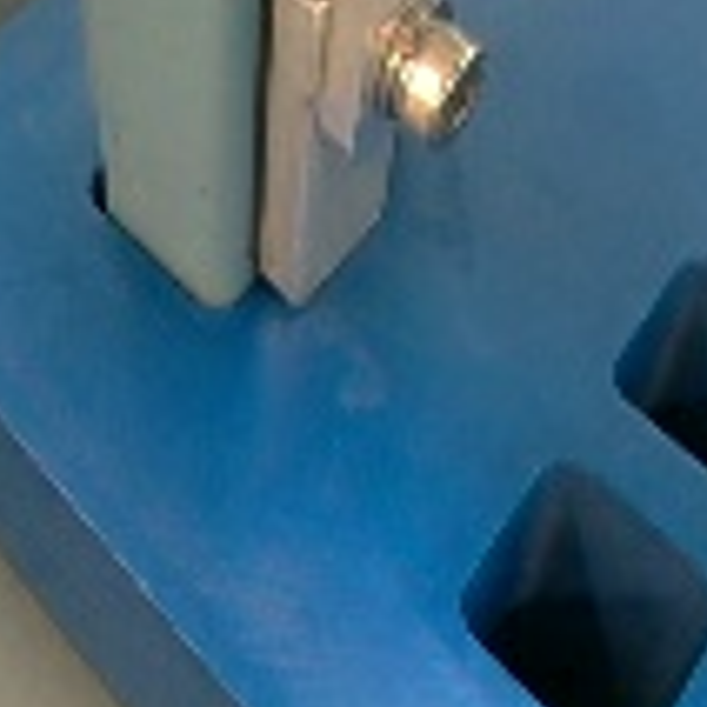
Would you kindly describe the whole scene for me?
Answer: A blue slab with a smooth top fills most of the view, and two dark openings with rounded corners are cut into it on the right. At the top left, two pale grey parts with pointed lower ends stand side by side, with a shiny, round, screw-like piece next to them. A plain, light surface shows in the bottom left corner.
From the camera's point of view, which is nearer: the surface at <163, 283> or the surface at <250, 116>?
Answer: The surface at <250, 116>.
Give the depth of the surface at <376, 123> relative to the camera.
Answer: ~5.4in.
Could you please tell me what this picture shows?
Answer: It is a blurry close-up of a flat blue piece with dark square holes in it, with pale angular-tipped parts and a shiny metal fitting at the top.
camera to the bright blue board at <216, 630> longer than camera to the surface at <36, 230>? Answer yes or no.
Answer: No.
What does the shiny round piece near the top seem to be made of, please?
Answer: Shiny metal.
